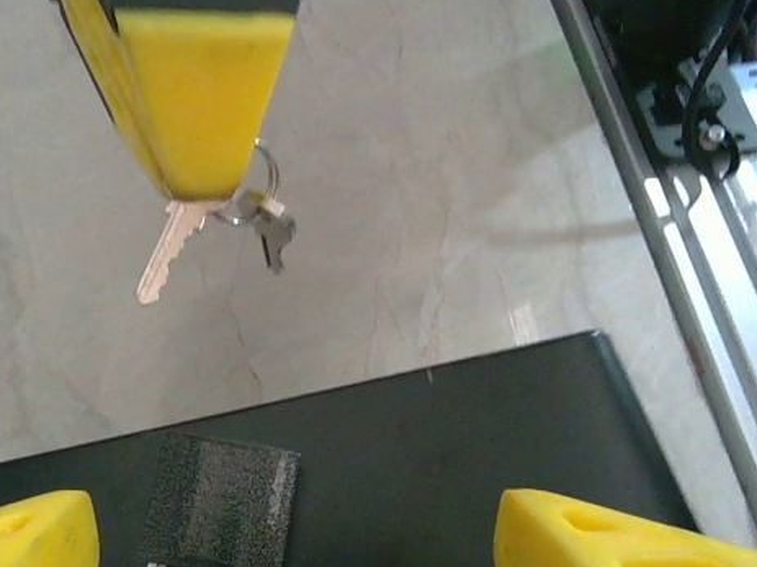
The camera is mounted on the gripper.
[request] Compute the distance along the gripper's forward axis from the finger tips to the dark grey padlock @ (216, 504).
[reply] Still 38 millimeters.
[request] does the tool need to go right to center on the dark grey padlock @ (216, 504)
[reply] no
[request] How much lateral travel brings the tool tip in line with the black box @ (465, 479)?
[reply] 41 millimeters right to line up with the black box @ (465, 479).
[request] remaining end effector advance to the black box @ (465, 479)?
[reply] Roughly 49 millimeters ahead of the tips.
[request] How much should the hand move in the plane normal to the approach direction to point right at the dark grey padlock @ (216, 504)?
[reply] To center the dark grey padlock @ (216, 504) on the tool axis, the gripper moves 17 millimeters left and 34 millimeters down.
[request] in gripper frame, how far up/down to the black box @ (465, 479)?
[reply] In the gripper frame, the vertical correction needed to align with the black box @ (465, 479) is 37 millimeters down.
